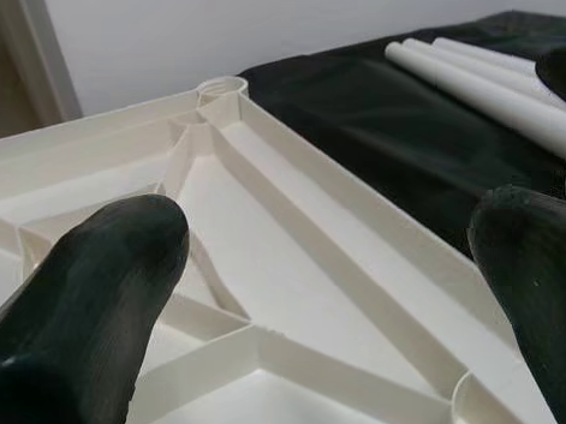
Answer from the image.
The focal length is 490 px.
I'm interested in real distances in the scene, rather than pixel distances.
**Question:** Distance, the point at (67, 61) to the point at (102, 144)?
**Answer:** 11 centimeters

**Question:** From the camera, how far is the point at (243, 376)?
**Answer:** 23 centimeters

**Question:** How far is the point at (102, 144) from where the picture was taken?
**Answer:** 41 centimeters

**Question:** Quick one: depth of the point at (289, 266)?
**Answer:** 30 centimeters

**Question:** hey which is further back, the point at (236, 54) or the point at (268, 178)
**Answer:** the point at (236, 54)

